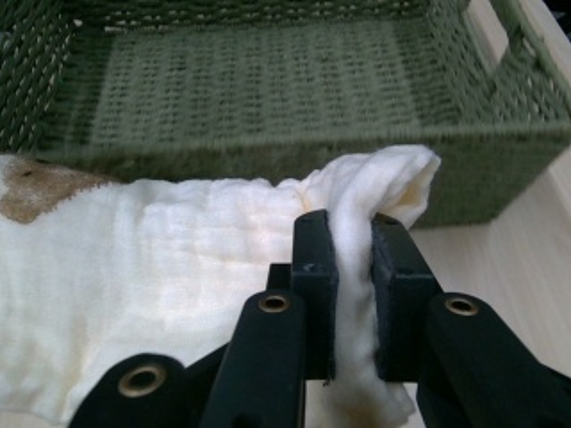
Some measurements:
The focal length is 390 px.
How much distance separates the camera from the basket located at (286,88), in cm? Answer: About 37.1 cm from the camera.
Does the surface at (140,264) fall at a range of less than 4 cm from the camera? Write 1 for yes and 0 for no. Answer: 0
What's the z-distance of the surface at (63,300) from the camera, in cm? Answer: 9.5 cm from the camera.
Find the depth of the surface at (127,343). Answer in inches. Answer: 3.6 in from the camera.
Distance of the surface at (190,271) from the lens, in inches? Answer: Depth: 3.8 in.
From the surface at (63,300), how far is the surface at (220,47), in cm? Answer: That's roughly 36.0 cm.
